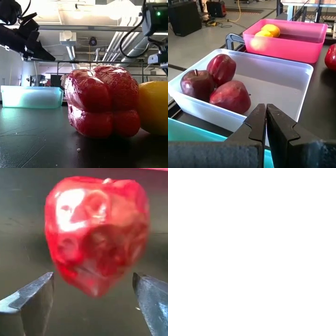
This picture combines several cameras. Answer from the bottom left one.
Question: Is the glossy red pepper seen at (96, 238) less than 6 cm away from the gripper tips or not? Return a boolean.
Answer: true

